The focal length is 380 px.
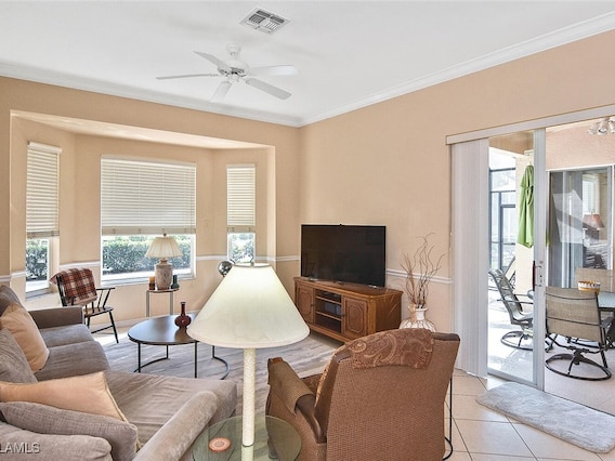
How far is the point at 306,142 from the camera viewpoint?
18.5 ft

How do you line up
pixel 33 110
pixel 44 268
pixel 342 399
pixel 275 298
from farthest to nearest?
1. pixel 44 268
2. pixel 33 110
3. pixel 342 399
4. pixel 275 298

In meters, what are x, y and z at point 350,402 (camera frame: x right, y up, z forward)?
(0.20, -0.79, 1.76)

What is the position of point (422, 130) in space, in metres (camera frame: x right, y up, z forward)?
(1.21, 1.05, 3.99)

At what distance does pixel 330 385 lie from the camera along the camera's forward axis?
1.75 meters

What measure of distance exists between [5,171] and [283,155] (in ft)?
10.6

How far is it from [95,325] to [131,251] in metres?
1.09

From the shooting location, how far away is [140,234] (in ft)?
18.2

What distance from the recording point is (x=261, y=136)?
5.43m

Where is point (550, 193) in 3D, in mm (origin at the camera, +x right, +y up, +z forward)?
(2164, 332, 3377)

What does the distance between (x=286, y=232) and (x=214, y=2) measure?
3.49m

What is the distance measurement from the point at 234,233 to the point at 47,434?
4.84 meters

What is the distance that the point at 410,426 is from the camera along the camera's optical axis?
1.94 metres

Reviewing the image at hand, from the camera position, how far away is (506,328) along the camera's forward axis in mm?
3958

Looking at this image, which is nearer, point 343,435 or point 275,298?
point 275,298

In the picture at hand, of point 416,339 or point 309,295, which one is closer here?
point 416,339

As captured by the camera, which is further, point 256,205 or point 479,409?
point 256,205

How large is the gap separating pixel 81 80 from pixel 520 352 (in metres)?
5.23

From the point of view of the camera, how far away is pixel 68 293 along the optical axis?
430 centimetres

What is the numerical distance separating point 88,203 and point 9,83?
5.78ft

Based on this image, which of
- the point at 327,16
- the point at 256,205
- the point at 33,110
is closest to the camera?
the point at 327,16

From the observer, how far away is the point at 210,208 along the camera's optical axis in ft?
20.0

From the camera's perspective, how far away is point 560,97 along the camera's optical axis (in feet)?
9.78
